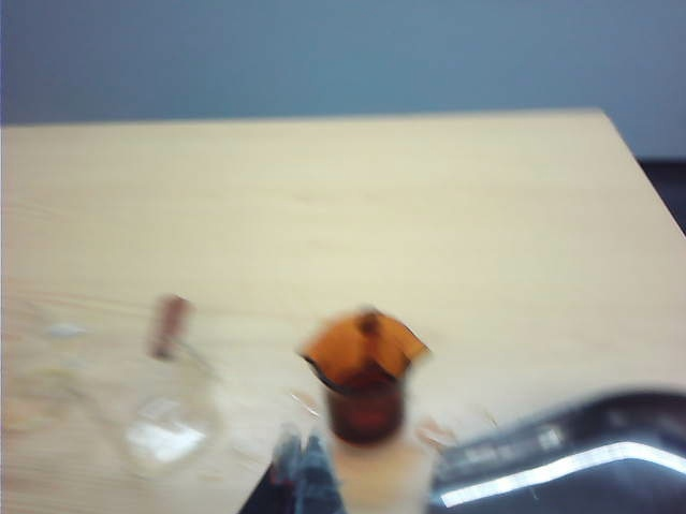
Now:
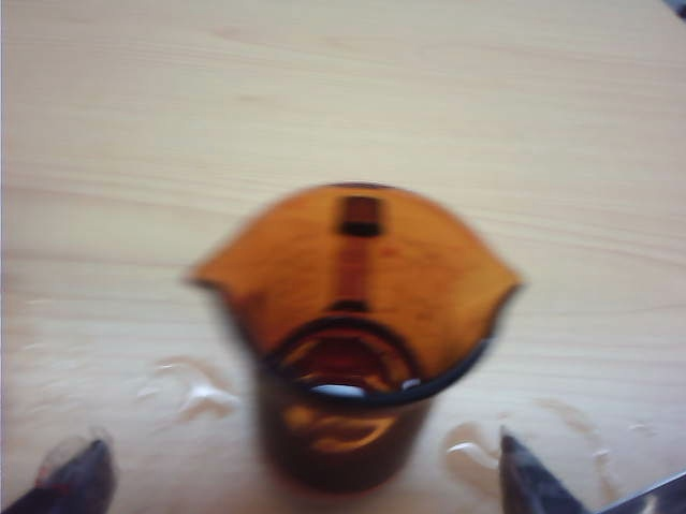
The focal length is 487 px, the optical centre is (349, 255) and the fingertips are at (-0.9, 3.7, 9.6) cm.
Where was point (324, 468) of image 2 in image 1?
[358, 433]
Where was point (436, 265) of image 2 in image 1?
[395, 342]
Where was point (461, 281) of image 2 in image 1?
[404, 347]
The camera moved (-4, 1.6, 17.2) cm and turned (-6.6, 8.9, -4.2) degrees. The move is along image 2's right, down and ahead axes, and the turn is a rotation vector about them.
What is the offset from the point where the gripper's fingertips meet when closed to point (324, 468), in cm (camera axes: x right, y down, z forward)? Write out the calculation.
Match in image 1: (358, 433)
Lens distortion: small
With the camera's turn undone = (358, 433) rotated by (6.6, -8.9, 4.2) degrees = (272, 371)
Parallax in y = 371 - 468 = -97 px
Pixels from centre = 371 - 255 = 116 px
Depth = (focal length × move down - pixels from centre × move ahead) / parallax = (487 × 1.6 - 116 × 17.2) / (-97) = (779.2 - 1995.2) / (-97) = -1216 / (-97) = 12.5 cm
Right of the camera = (x - centre x) × depth / focal length = (324 - 349) × 12.5 / 487 = -0.6 cm
Down from the camera = (y - centre y) × depth / focal length = (468 - 255) × 12.5 / 487 = 5.5 cm
From the fingertips = (right, down, depth) - fingertips = (-0.6, 5.5, 12.5) - (-0.9, 3.7, 9.6) = (0.3, 1.8, 2.9) cm
Is that point where the fingertips would close? no
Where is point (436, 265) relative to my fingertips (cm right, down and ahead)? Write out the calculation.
Match in image 1: (395, 342)
Lens distortion: small
With the camera's turn undone = (395, 342) rotated by (6.6, -8.9, 4.2) degrees = (315, 285)
Parallax in x = 315 - 436 = -121 px
Pixels from centre = 315 - 349 = -34 px
Depth = (focal length × move right - pixels from centre × move ahead) / parallax = (487 × (-4) - (-34) × 17.2) / (-121) = (-1948 - (-584.8)) / (-121) = -1363.2 / (-121) = 11.3 cm
Right of the camera = (x - centre x) × depth / focal length = (436 - 349) × 11.3 / 487 = 2.0 cm
Down from the camera = (y - centre y) × depth / focal length = (265 - 255) × 11.3 / 487 = 0.2 cm
From the fingertips = (right, down, depth) - fingertips = (2.0, 0.2, 11.3) - (-0.9, 3.7, 9.6) = (2.9, -3.5, 1.7) cm
Is that point where the fingertips would close? no
